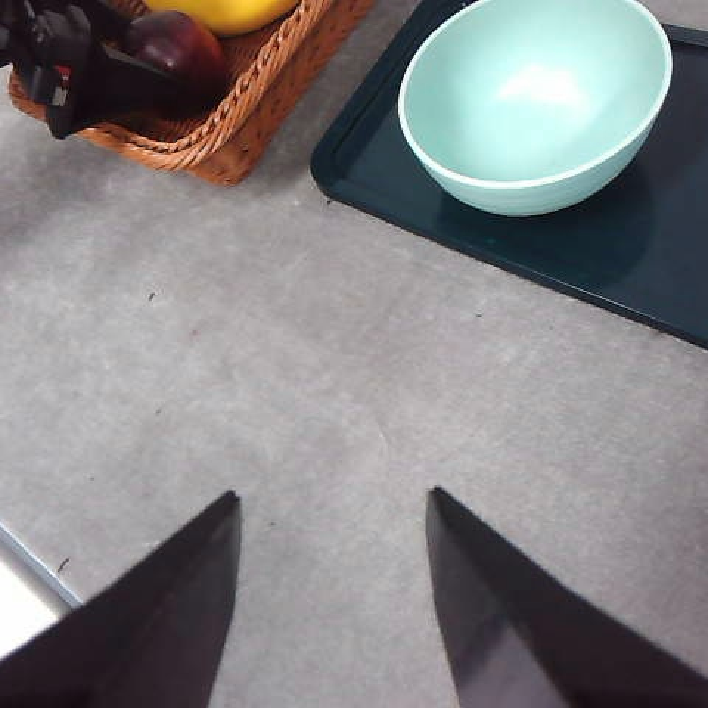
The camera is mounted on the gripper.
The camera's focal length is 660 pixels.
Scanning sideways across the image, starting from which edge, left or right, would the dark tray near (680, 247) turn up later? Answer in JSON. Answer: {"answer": "left"}
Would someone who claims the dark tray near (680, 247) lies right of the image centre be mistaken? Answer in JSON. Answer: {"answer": "no"}
